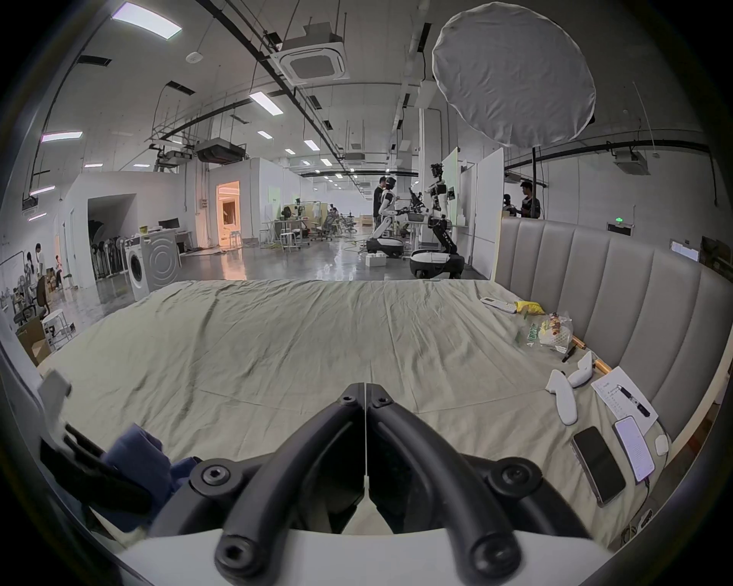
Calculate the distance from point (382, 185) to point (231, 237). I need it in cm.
Looks like 506.0 centimetres.
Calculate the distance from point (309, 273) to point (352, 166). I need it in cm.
Looks like 547.5 centimetres.
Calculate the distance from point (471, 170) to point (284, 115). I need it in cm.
Looks like 586.1 centimetres.
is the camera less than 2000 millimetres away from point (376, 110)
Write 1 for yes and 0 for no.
0
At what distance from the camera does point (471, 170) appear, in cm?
Depth: 308.6 centimetres.
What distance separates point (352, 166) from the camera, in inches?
It's roughly 269.6 inches from the lens.
